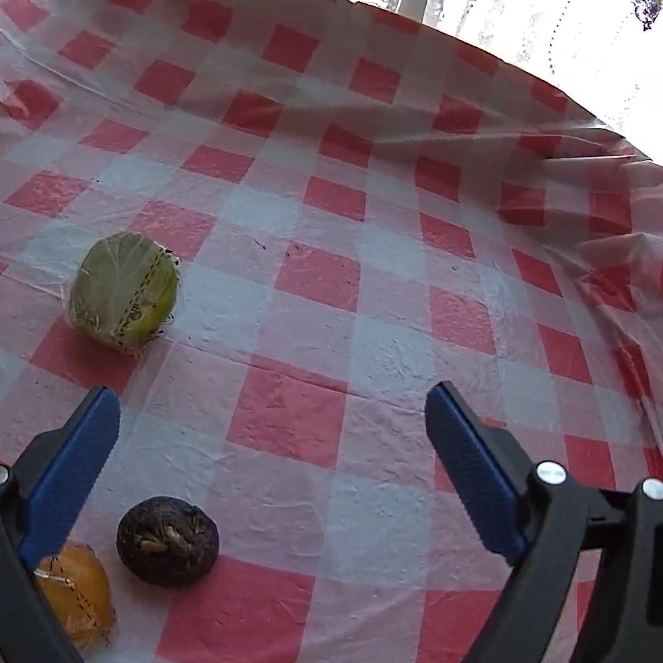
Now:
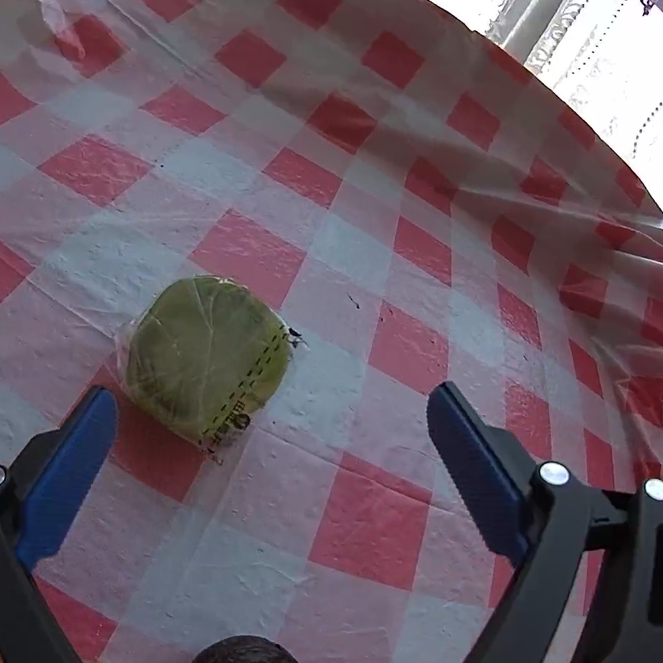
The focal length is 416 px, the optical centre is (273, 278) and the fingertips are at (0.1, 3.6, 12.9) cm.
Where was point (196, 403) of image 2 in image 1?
[110, 314]
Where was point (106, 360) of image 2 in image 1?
[60, 313]
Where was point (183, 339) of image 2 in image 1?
[101, 277]
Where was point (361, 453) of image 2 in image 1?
[269, 354]
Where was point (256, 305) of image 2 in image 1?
[146, 242]
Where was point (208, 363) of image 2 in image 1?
[116, 286]
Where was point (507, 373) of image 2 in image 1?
[431, 283]
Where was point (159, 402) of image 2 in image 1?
[88, 321]
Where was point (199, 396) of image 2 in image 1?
[111, 309]
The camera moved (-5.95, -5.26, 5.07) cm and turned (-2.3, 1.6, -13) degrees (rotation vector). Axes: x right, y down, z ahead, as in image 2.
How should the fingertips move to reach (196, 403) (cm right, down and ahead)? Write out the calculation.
Match in image 1: (110, 314)
Lens distortion: small
With the camera's turn undone = (110, 314) rotated by (2.3, -1.6, 13) degrees = (95, 258)
Parallax in y = 258 - 403 = -145 px
Pixels from centre = 258 - 278 = -20 px
Depth = (focal length * move down - pixels from centre * move ahead) / parallax = (416 * (-5.26) - (-20) * 5.07) / (-145) = (-2188.16 - (-101.4)) / (-145) = -2086.76 / (-145) = 14.4 cm
Right of the camera ≈ -2.8 cm
Down from the camera ≈ 4.5 cm
From the fingertips = (right, down, depth) - fingertips = (-2.8, 4.5, 14.4) - (0.1, 3.6, 12.9) = (-2.9, 0.9, 1.5) cm
Would the fingertips close on that exact spot? maybe
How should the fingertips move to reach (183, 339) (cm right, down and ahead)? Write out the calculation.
Match in image 1: (101, 277)
Lens distortion: small
With the camera's turn undone = (101, 277) rotated by (2.3, -1.6, 13) degrees = (93, 220)
Parallax in y = 220 - 339 = -119 px
Pixels from centre = 220 - 278 = -58 px
Depth = (focal length * move down - pixels from centre * move ahead) / parallax = (416 * (-5.26) - (-58) * 5.07) / (-119) = (-2188.16 - (-294.06)) / (-119) = -1894.1 / (-119) = 15.9 cm
Right of the camera = (x - centre x) * depth / focal length = (183 - 273) * 15.9 / 416 = -3.4 cm
Down from the camera = (y - centre y) * depth / focal length = (339 - 278) * 15.9 / 416 = 2.3 cm
From the fingertips = (right, down, depth) - fingertips = (-3.4, 2.3, 15.9) - (0.1, 3.6, 12.9) = (-3.5, -1.3, 3.0) cm
Would the fingertips close on that exact spot? no
